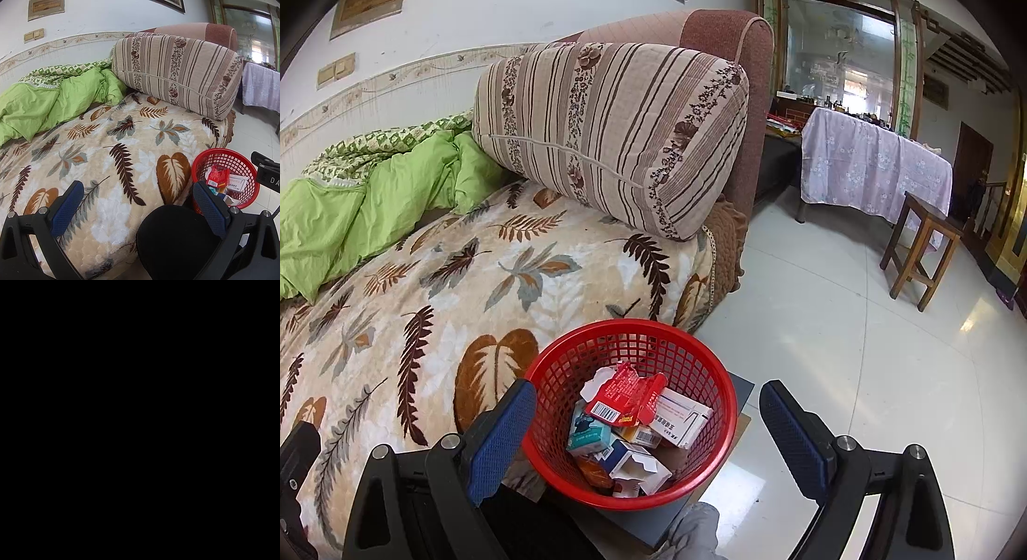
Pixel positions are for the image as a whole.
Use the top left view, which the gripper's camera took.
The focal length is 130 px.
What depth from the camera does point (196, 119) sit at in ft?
1.743

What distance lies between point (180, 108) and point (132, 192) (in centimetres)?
52.1

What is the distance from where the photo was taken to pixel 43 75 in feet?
2.197

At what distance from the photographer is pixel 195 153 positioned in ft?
1.272

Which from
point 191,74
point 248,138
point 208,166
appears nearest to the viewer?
point 208,166

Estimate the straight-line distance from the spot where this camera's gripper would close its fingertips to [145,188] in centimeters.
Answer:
18.5

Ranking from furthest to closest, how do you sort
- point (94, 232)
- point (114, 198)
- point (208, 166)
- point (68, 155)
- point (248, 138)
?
point (248, 138)
point (68, 155)
point (208, 166)
point (114, 198)
point (94, 232)

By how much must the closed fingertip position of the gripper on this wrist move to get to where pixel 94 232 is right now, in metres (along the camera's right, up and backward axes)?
(-0.093, -0.150, -0.080)

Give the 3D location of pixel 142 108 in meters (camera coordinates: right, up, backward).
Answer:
(0.013, 0.169, -0.694)

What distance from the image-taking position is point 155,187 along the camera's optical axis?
300 mm

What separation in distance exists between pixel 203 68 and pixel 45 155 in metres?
0.724

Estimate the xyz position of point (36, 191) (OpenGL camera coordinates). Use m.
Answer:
(-0.310, -0.151, -0.285)

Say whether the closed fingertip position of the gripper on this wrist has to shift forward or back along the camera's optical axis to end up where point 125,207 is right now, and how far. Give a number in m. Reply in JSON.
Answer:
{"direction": "forward", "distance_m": 0.132}

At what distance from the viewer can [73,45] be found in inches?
30.93

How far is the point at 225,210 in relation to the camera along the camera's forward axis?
0.063 metres

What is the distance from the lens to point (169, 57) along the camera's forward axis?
1.746 feet

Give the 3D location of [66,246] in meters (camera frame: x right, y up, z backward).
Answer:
(-0.150, -0.217, -0.173)

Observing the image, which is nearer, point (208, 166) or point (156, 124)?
point (208, 166)

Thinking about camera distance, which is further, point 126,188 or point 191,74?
point 191,74

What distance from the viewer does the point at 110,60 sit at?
84.9cm

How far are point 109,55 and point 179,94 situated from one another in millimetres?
883

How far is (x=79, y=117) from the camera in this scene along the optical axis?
699mm

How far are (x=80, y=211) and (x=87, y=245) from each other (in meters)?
0.081

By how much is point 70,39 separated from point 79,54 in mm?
175

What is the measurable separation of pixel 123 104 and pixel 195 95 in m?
0.401

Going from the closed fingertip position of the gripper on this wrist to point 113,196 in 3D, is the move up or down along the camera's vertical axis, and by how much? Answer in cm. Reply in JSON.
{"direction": "down", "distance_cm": 9.1}
